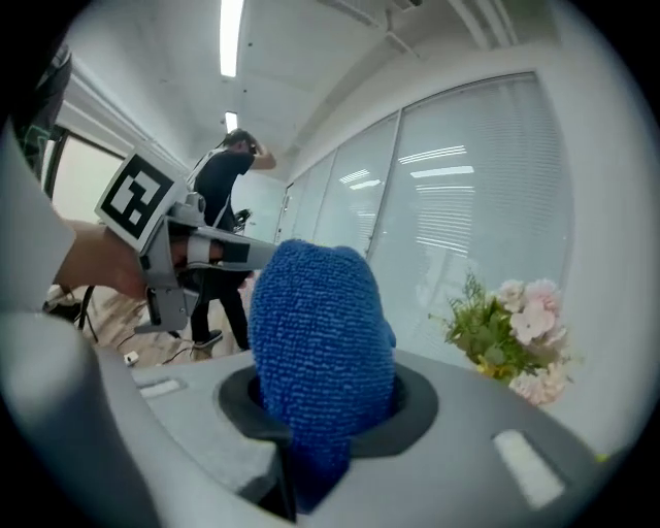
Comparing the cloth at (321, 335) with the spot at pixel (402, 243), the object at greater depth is the spot at pixel (402, 243).
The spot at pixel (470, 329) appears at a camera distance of 7 inches.
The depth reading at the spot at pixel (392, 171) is 41 inches.
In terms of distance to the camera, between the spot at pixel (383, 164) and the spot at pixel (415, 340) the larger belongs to the spot at pixel (383, 164).
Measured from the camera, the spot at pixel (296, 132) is 115 inches away.
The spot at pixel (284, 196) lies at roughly 163 inches from the camera.
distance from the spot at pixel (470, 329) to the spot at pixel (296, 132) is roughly 169 inches
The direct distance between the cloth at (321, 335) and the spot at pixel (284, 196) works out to 186 inches.
